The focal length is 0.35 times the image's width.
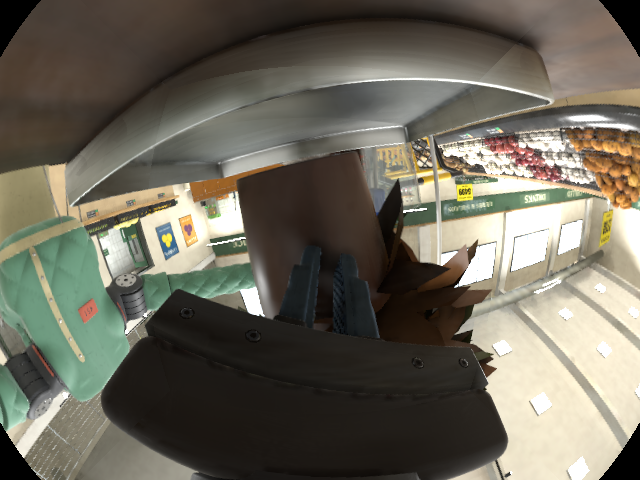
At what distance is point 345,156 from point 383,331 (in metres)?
0.14

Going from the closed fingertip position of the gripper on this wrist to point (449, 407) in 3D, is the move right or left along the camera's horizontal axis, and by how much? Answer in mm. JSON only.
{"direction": "right", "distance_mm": 31}

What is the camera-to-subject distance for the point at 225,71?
0.189 ft

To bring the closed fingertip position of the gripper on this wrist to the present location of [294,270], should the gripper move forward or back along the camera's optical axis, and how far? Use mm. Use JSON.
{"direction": "back", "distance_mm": 39}

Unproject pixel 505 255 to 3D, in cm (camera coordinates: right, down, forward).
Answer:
(825.9, 69.0, 745.0)

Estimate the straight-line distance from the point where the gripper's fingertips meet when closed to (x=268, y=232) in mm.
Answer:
46

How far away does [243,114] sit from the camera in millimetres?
135

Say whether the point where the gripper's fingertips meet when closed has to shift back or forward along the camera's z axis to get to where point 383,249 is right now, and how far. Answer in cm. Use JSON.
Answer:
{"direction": "forward", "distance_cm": 3.8}

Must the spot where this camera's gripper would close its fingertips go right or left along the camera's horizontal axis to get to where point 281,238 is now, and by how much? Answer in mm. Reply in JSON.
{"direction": "left", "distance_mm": 32}

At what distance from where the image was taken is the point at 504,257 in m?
7.48

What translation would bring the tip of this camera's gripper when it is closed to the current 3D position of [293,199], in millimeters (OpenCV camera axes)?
(-23, -42, -9)

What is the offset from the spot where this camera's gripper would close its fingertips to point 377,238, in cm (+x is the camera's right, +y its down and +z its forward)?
(4.2, -1.7, 2.6)

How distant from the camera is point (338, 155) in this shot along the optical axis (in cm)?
14.7

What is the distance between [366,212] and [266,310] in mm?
120

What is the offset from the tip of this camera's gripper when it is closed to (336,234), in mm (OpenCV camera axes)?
(6, -19, 0)

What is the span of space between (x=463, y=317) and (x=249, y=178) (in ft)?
0.90

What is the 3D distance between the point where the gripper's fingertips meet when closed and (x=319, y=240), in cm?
1.6

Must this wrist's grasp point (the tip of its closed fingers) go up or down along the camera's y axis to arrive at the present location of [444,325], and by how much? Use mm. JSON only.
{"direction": "down", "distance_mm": 87}

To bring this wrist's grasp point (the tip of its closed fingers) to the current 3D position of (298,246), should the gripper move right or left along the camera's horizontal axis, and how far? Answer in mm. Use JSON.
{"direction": "left", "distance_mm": 20}

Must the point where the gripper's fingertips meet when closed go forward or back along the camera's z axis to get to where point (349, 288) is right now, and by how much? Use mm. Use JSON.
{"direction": "back", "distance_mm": 40}
